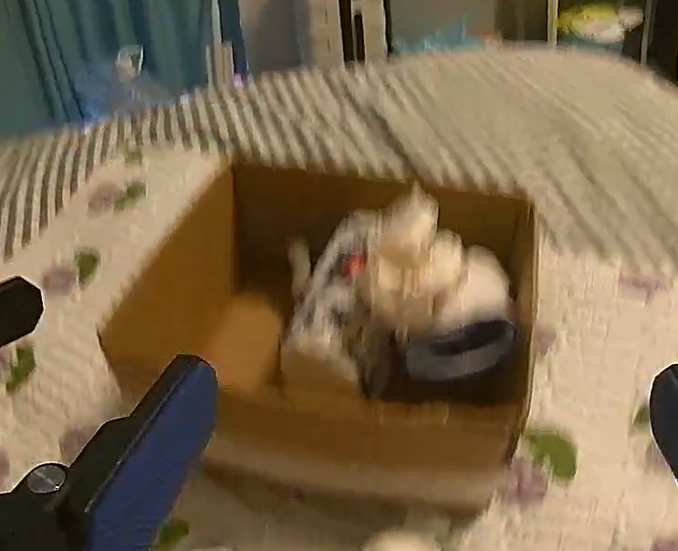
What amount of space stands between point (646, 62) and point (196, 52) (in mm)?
2011

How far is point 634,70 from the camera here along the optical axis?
2.200 ft

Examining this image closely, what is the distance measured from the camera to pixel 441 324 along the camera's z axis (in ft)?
0.937

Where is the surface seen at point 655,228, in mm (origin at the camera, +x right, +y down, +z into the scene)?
(276, -36, 437)

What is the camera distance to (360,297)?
31.9 centimetres

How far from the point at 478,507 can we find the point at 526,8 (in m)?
2.085

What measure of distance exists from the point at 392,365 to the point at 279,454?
0.085m

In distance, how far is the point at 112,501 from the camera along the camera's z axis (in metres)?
0.076

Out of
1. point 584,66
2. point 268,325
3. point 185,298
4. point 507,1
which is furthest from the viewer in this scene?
point 507,1

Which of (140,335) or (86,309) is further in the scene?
(86,309)

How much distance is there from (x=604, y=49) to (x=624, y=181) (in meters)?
1.760

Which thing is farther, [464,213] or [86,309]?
[86,309]

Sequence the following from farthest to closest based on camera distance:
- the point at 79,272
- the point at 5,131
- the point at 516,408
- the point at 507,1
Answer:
1. the point at 507,1
2. the point at 5,131
3. the point at 79,272
4. the point at 516,408

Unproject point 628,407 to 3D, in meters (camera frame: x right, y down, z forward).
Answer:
(0.188, 0.094, 0.334)

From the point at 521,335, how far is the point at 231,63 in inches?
80.89

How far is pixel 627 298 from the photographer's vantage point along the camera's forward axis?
396mm

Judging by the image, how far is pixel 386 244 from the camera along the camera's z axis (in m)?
0.291

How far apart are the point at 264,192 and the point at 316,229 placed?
0.047 m

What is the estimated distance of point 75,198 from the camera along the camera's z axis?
55.7 centimetres

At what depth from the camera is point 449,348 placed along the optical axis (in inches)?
11.10

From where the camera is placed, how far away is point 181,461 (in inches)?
3.92

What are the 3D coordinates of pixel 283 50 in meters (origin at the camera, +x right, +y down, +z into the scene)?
(-0.248, -0.900, 2.155)

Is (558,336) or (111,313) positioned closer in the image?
(111,313)
